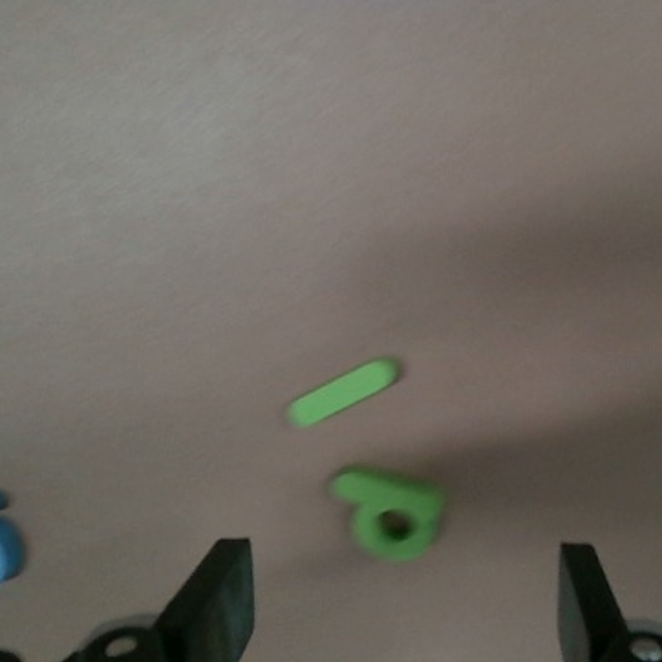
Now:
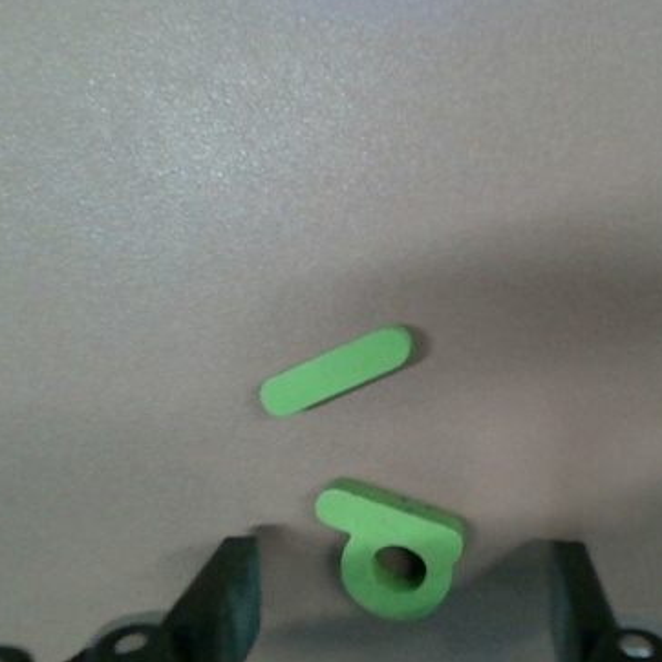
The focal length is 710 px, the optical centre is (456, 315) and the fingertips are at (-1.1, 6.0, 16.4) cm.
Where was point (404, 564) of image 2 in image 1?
[402, 522]
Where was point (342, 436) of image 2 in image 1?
[349, 435]
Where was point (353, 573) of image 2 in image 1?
[363, 530]
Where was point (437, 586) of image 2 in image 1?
[427, 534]
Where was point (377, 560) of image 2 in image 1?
[381, 520]
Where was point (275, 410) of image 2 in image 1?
[297, 423]
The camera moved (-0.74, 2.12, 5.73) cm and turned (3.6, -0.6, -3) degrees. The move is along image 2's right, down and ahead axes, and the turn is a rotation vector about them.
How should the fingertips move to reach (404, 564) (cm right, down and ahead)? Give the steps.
Same point in image 1: (402, 522)
Lens distortion: small, but there's too little parallax to triangulate reliably
Depth by eye ~ 15.6 cm
Right of the camera = (x - centre x) * depth / focal length = (404 - 456) * 15.6 / 710 = -1.1 cm
Down from the camera = (y - centre y) * depth / focal length = (564 - 315) * 15.6 / 710 = 5.5 cm
From the fingertips = (right, down, depth) - fingertips = (-1.1, 5.5, 15.6) - (-1.1, 6.0, 16.4) = (0.0, -0.5, -0.8) cm
Between the fingers? yes
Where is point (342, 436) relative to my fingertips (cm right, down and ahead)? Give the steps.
Same point in image 1: (349, 435)
Lens distortion: small
Corrected for the turn = (349, 435) rotated by (-3.6, 0.6, 3) degrees = (348, 476)
Disparity in y = 476 - 436 = 40 px
Pixels from centre = 476 - 315 = 161 px
Depth = (focal length * move down - pixels from centre * move ahead) / disparity = (710 * 2.12 - 161 * 5.73) / 40 = (1505.2 - 922.53) / 40 = 582.67 / 40 = 14.6 cm
Right of the camera = (x - centre x) * depth / focal length = (342 - 456) * 14.6 / 710 = -2.3 cm
Down from the camera = (y - centre y) * depth / focal length = (436 - 315) * 14.6 / 710 = 2.5 cm
From the fingertips = (right, down, depth) - fingertips = (-2.3, 2.5, 14.6) - (-1.1, 6.0, 16.4) = (-1.2, -3.5, -1.8) cm
Between the fingers? no
